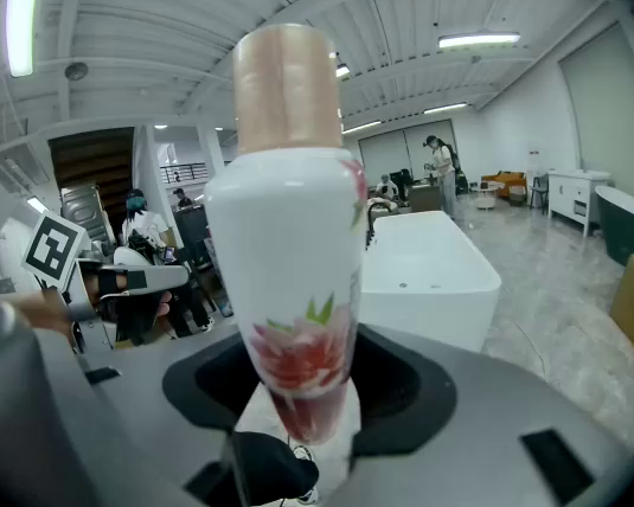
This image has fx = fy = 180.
**Question:** Depth of the spot at x=395, y=213 from the viewer in feet?
**Answer:** Around 13.4 feet.

**Question:** What's the distance from my viewpoint to the spot at x=351, y=126 in feet?
**Answer:** Around 15.8 feet.

**Question:** If I'm looking through this camera, how far away is the spot at x=352, y=92 in feet?
**Answer:** Around 9.5 feet.

**Question:** How far away from the viewer does the spot at x=204, y=84 sit in feet?
**Answer:** Around 4.8 feet.

**Question:** Work out how far the spot at x=205, y=245 is from the camera's viewpoint. Give it in feet.
**Answer:** Around 8.3 feet.

